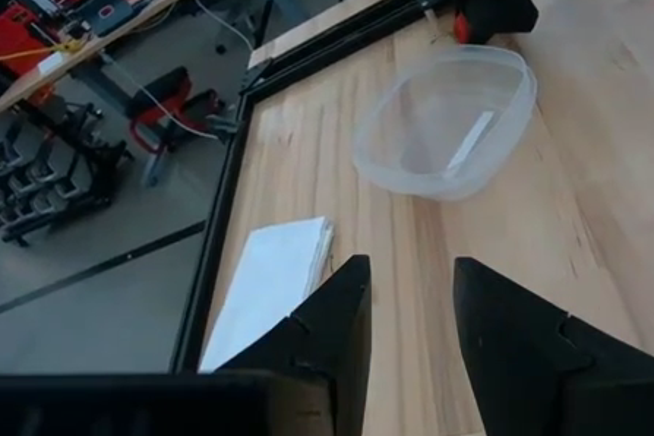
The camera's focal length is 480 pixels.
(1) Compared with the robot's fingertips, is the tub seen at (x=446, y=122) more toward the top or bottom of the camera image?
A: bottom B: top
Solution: B
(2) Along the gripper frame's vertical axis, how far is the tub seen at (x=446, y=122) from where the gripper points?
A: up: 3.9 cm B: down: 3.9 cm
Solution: B
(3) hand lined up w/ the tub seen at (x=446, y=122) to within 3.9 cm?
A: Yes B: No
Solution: B
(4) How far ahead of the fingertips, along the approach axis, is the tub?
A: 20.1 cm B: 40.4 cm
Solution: B
